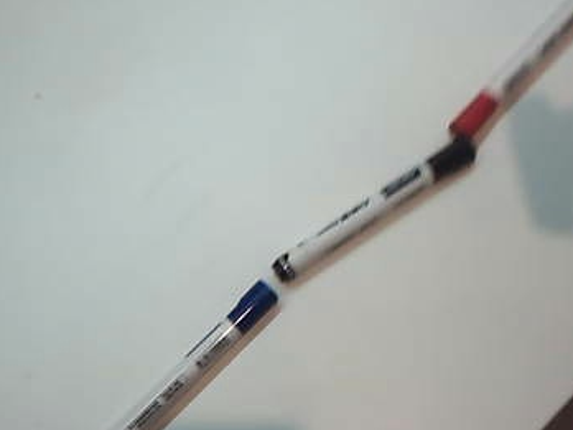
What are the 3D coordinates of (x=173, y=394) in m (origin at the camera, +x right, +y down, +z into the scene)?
(-0.066, 0.104, 0.437)

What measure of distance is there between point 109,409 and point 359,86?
259 mm

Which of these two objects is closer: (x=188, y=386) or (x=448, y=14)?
(x=188, y=386)

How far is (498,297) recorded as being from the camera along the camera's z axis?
44.9 centimetres

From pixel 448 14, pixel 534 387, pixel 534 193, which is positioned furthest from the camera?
pixel 448 14

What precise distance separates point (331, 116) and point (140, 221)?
14.3cm

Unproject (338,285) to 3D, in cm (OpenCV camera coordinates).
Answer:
(3.1, 4.3, 45.9)

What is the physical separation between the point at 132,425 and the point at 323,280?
0.461 feet

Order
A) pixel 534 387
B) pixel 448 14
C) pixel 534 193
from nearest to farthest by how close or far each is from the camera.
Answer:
pixel 534 387 → pixel 534 193 → pixel 448 14

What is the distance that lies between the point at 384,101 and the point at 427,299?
0.133 metres

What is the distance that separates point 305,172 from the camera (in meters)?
0.483

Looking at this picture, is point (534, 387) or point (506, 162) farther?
point (506, 162)

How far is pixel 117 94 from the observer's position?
1.683 feet

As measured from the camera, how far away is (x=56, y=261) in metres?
0.478

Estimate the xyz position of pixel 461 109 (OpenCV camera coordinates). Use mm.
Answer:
(113, -68, 487)

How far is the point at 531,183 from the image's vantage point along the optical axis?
0.468 meters

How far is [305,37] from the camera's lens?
0.514 meters

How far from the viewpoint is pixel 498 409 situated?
430 mm

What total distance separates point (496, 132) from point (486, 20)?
82mm

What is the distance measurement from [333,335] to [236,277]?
6.9cm

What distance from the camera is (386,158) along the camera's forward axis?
481mm

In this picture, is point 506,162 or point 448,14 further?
point 448,14

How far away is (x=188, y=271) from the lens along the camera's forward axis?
0.469 m
